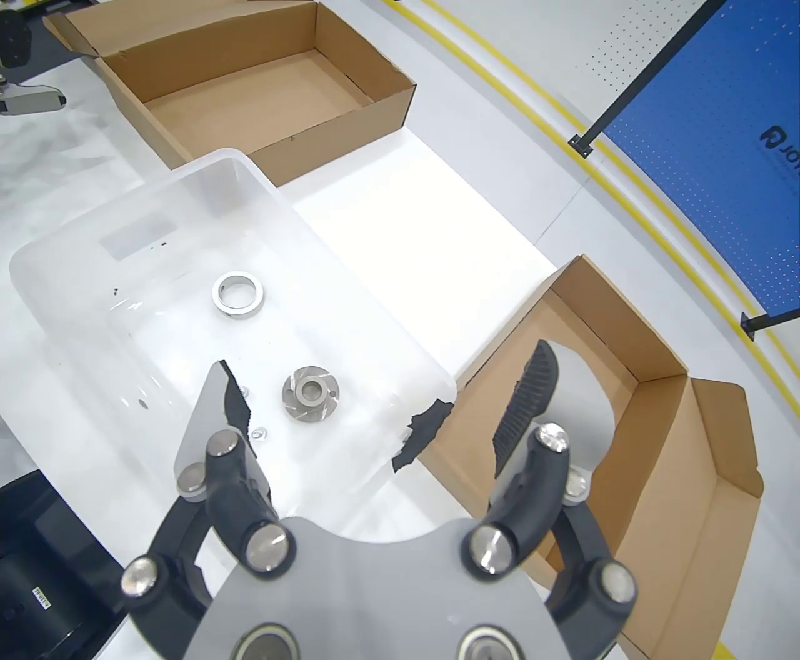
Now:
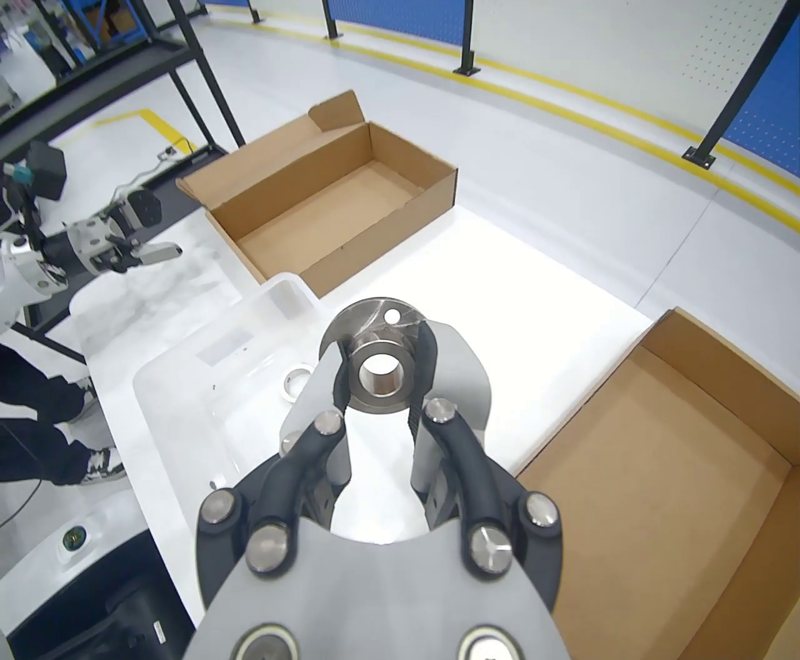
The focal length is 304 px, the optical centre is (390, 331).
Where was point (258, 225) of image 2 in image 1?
[161, 94]
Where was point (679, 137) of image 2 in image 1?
[567, 122]
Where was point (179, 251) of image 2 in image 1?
[61, 101]
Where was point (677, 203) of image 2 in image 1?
[557, 181]
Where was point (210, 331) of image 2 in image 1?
[122, 210]
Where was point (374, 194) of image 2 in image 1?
[317, 91]
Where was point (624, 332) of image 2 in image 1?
[537, 269]
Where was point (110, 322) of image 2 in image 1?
out of view
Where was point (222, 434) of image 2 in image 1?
[135, 347]
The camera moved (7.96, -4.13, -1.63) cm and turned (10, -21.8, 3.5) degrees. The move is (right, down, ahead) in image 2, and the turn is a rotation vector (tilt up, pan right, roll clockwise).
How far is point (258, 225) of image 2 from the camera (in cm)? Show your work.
Same point in image 1: (161, 94)
Lens distortion: too large to triangulate
Depth by eye ≈ 52.0 cm
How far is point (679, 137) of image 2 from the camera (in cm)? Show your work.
Same point in image 1: (567, 122)
Lens distortion: too large to triangulate
Depth by eye ≈ 126.5 cm
